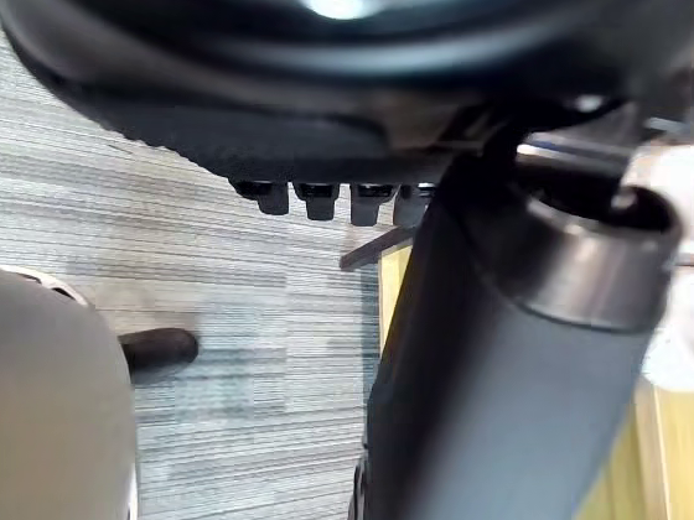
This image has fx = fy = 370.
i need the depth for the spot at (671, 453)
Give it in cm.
Maybe 22.6 centimetres.

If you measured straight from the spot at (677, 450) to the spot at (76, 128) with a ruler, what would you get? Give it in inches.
About 27.9 inches, straight-line.

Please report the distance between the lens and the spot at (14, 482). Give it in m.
Close to 0.135 metres.

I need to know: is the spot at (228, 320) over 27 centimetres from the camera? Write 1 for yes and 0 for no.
1

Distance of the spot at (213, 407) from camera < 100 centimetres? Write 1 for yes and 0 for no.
1

